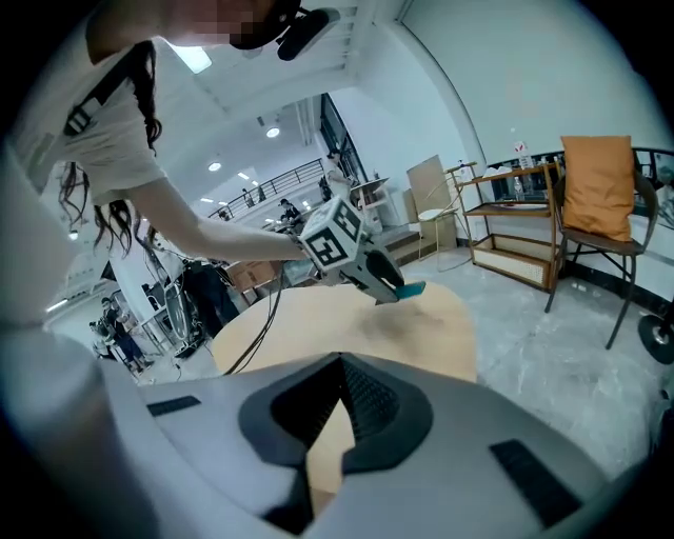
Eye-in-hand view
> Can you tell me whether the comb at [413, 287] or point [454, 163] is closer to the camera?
comb at [413, 287]
